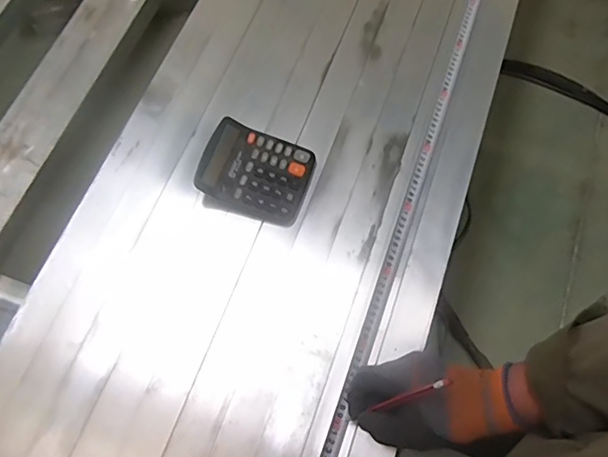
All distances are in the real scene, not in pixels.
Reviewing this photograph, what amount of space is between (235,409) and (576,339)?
37.9 centimetres

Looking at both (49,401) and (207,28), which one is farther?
(207,28)

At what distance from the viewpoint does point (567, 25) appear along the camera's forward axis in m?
1.713

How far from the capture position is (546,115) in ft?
5.277

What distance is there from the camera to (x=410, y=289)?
2.130 feet

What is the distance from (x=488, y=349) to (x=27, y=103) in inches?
48.05

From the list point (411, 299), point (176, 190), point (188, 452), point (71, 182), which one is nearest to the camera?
point (188, 452)

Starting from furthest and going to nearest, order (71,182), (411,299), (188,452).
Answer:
1. (71,182)
2. (411,299)
3. (188,452)

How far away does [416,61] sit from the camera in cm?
79.0

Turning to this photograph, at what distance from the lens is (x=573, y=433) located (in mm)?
434

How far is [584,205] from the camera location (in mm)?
1519

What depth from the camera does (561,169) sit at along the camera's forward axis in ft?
5.084

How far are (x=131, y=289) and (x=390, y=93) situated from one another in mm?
469

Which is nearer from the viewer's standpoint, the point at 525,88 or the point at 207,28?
the point at 207,28

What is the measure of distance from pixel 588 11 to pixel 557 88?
34.4 cm

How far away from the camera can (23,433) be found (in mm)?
584

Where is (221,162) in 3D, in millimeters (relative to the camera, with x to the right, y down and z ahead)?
(-113, -90, 681)

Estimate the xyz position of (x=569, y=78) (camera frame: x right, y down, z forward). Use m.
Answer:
(0.886, -0.500, 1.662)

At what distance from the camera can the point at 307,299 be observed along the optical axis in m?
0.640

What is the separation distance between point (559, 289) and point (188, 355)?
3.879 feet

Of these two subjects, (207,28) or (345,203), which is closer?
(345,203)

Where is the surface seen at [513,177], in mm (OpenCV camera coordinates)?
(646, -158, 1534)

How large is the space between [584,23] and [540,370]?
170.6cm
